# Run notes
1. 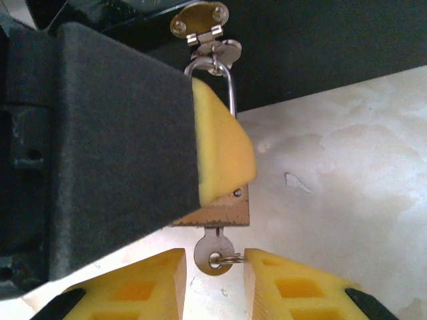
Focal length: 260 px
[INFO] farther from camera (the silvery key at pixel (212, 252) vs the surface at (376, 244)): surface at (376, 244)
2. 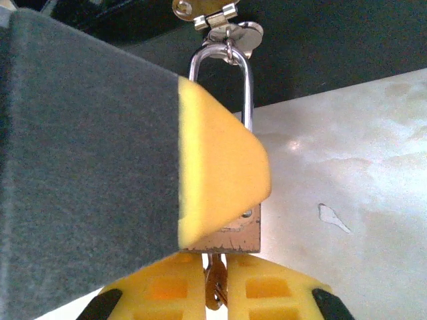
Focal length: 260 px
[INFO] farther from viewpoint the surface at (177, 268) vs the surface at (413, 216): surface at (413, 216)
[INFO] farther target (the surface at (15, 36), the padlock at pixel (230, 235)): padlock at pixel (230, 235)
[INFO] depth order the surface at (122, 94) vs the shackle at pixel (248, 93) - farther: shackle at pixel (248, 93)
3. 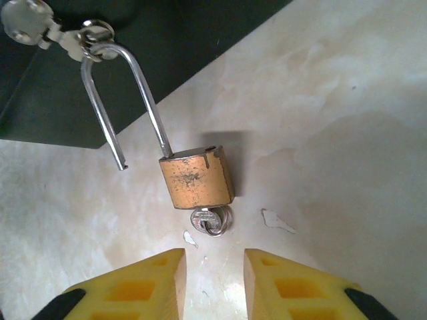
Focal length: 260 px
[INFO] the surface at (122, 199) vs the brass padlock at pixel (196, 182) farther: surface at (122, 199)
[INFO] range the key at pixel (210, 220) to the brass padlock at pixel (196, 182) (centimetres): 2.3
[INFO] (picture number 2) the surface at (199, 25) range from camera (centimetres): 9.5
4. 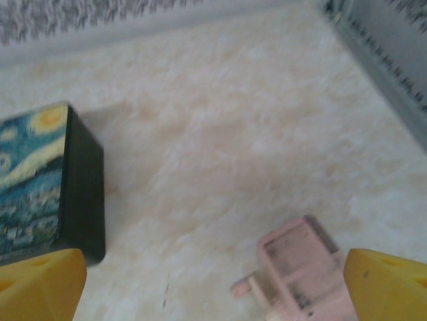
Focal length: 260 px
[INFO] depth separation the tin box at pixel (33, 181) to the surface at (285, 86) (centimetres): 14.7
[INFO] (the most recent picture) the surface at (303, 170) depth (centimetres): 31.9
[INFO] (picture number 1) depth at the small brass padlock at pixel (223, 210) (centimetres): 9.8
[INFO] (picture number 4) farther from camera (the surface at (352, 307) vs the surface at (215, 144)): surface at (215, 144)
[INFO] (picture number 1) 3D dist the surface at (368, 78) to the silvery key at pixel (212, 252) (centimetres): 13.1
